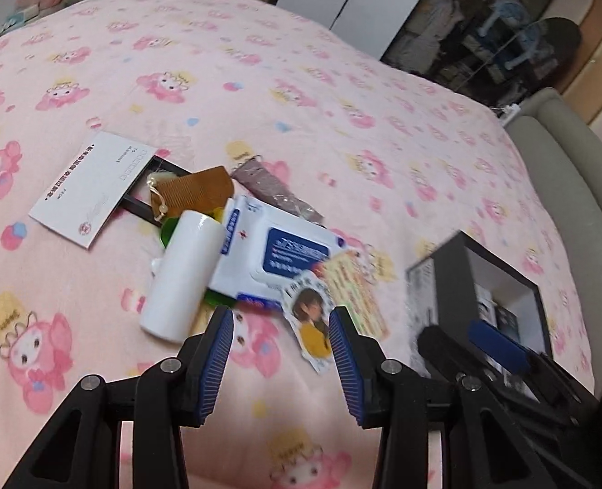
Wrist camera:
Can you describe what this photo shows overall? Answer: A black gripper reaches over a bed covered with a patterned sheet. A small pile of items, including a white cylinder, a brown comb, a white packet and a sticker of a person, lies in the middle. A dark open box stands to the right.
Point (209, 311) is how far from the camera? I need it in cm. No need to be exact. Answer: 24
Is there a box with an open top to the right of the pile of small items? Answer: Yes, an open-topped box stands to the right of the pile.
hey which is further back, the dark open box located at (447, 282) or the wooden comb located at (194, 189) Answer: dark open box
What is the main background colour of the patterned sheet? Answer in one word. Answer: Pink
